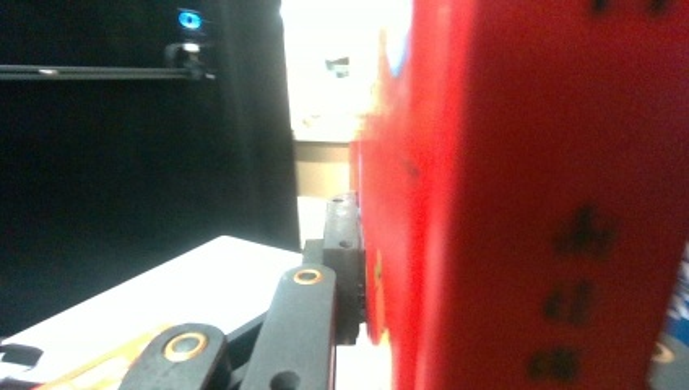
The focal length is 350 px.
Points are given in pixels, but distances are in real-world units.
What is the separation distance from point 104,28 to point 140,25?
14.0 cm

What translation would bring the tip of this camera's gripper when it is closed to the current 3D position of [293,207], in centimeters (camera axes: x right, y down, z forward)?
(-25.6, 5.3, 161.6)

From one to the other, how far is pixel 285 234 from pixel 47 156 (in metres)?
0.986

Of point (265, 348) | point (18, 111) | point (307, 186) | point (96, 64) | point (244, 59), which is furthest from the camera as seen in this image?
point (307, 186)

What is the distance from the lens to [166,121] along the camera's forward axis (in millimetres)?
1412

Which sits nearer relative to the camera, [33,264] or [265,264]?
[265,264]

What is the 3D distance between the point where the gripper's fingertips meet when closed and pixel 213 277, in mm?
565

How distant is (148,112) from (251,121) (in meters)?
0.433

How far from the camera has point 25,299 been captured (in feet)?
3.422

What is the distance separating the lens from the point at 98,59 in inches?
46.63

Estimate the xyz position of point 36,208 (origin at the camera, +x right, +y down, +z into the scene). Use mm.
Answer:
(-921, 41, 1050)

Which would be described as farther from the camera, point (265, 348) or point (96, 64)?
point (96, 64)

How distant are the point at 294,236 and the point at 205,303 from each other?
4.080 ft

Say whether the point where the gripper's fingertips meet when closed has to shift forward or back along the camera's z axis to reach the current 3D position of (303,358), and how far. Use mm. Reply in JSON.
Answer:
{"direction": "back", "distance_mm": 55}

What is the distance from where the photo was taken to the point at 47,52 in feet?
3.478

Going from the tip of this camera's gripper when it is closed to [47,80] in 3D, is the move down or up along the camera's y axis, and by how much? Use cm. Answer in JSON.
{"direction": "up", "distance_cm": 35.2}

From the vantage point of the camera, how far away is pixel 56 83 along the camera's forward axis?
3.534 feet

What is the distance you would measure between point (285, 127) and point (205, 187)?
17.87 inches

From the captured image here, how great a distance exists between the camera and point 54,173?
108.3 cm

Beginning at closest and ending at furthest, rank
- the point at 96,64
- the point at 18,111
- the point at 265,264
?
the point at 265,264, the point at 18,111, the point at 96,64

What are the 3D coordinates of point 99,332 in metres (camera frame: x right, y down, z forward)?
(-0.333, 0.188, 0.478)

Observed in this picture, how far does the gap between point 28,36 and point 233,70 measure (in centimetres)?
68.6

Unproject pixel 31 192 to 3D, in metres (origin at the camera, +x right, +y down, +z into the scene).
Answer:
(-0.924, -0.007, 1.037)

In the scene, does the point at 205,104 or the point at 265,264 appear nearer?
the point at 265,264

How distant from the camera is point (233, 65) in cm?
154.2

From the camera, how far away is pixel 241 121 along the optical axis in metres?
1.622

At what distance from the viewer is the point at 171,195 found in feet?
4.754
